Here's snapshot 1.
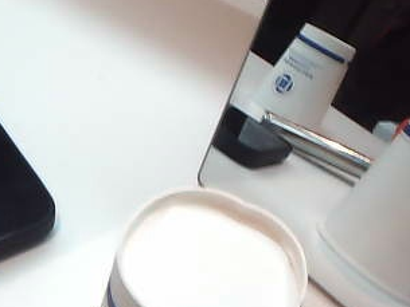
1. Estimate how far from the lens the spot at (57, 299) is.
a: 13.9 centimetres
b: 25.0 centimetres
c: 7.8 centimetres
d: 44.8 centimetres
b
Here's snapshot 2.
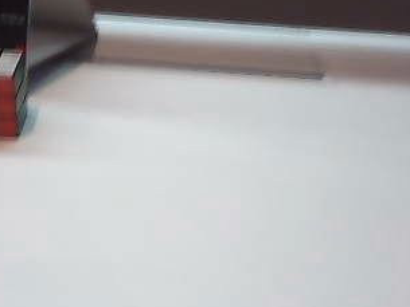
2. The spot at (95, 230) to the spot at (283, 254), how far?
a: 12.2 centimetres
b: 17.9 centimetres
a
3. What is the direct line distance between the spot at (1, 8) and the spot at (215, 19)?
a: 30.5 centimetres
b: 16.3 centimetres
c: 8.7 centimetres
a
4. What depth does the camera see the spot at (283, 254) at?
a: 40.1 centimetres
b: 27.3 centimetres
a
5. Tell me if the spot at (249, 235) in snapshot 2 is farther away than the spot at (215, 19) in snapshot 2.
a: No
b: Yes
a
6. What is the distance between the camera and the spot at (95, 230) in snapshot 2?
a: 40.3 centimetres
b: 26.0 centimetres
a
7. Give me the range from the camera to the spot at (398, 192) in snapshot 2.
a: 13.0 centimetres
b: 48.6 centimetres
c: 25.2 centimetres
b
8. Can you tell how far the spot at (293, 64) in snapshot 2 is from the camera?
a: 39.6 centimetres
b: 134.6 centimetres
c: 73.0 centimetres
c
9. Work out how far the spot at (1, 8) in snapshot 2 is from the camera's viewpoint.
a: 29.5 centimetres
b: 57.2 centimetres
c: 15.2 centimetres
b
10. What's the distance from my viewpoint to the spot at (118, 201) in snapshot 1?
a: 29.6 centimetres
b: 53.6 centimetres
a
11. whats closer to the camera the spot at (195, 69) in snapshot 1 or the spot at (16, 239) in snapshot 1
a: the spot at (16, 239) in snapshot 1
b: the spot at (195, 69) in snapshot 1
a
